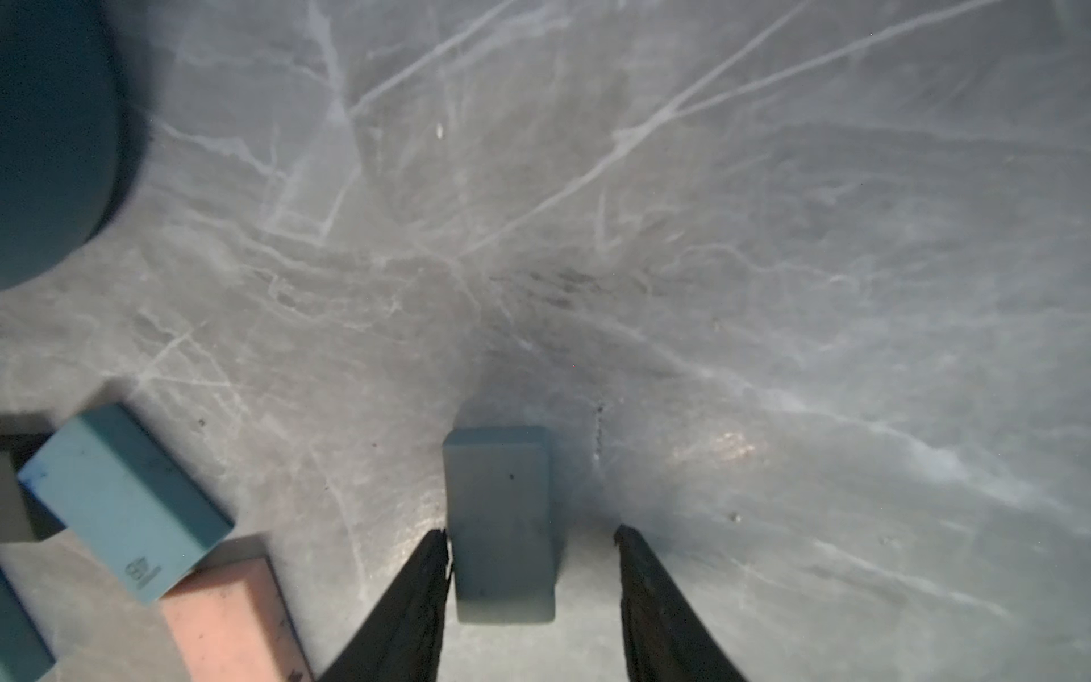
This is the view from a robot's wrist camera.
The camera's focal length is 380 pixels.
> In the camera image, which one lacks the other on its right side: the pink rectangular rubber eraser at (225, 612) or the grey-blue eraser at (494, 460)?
the grey-blue eraser
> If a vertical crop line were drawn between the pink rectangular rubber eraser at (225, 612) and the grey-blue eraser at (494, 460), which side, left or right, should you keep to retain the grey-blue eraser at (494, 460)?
right
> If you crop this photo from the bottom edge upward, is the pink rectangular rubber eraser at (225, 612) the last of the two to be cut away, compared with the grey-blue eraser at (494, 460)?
no
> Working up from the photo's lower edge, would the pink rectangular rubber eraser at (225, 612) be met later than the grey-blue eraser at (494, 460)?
no
